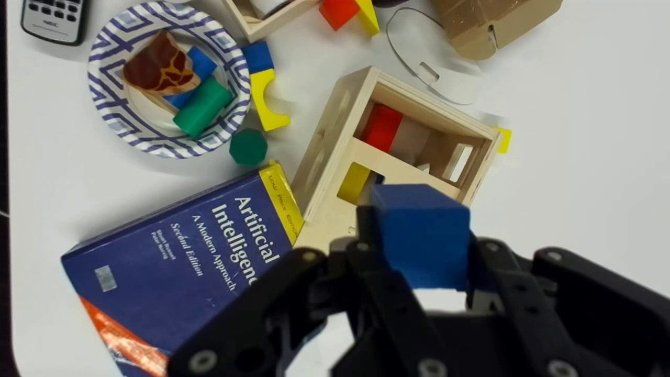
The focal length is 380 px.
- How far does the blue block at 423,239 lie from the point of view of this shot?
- 13.5 centimeters
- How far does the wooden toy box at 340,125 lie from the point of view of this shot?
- 32.0 centimeters
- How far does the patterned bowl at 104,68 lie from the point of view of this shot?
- 36.4 centimeters
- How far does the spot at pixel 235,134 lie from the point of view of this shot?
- 38.8 centimeters
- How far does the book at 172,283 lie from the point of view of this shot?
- 39.8 centimeters
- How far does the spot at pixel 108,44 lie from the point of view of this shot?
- 35.8 centimeters
